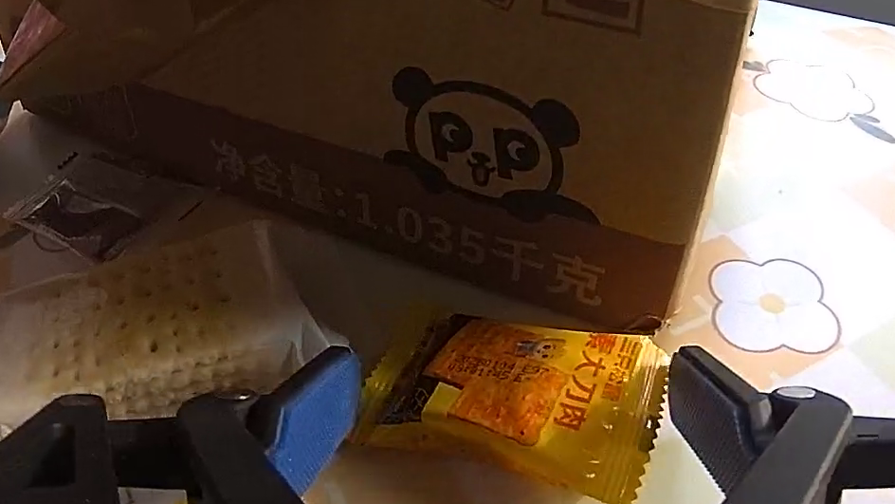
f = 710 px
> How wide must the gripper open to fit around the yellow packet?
3.1 cm
